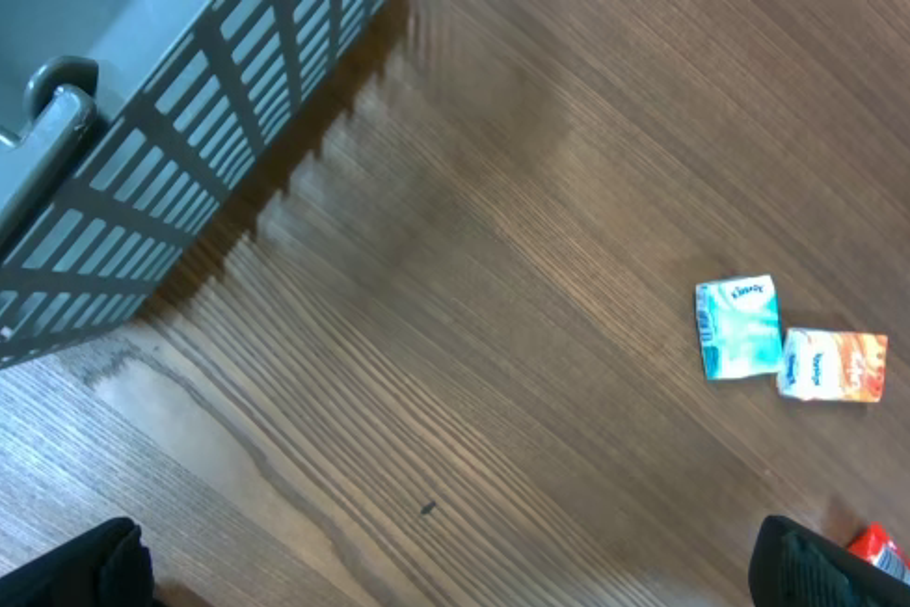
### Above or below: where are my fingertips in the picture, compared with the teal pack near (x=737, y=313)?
In the picture, the fingertips are below the teal pack near (x=737, y=313).

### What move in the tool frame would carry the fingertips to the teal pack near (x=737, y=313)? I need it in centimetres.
It's 20.8 cm right, 10.5 cm down and 33.1 cm forward.

